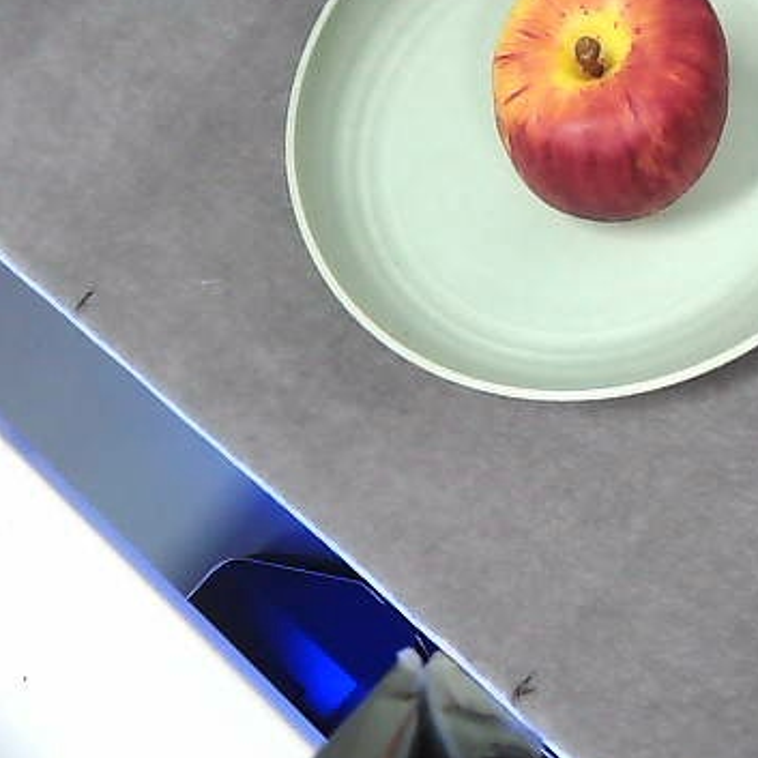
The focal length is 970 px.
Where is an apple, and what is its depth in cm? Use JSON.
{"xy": [610, 74], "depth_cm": 27.3}
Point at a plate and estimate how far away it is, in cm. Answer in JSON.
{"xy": [509, 297], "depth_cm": 33.5}
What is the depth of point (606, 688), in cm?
30.4
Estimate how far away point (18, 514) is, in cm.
35.7
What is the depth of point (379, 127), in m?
0.356
